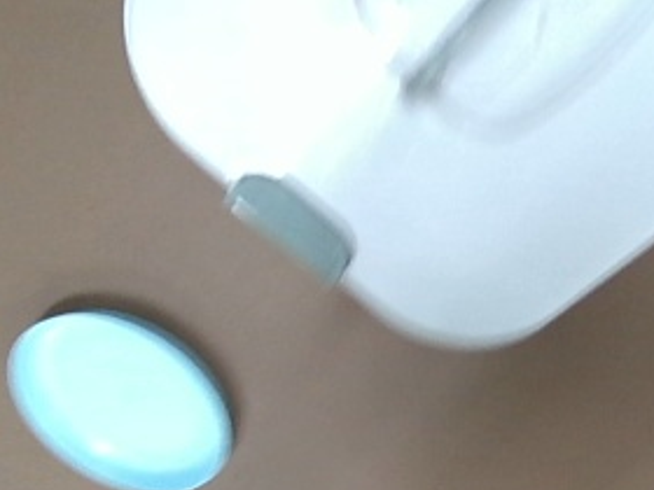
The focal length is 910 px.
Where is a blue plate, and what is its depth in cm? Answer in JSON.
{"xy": [117, 400], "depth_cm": 74.2}
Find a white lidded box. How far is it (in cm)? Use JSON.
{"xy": [636, 43], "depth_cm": 34.6}
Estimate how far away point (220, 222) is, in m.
0.621
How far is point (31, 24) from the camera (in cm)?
56.3
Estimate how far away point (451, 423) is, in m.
0.684
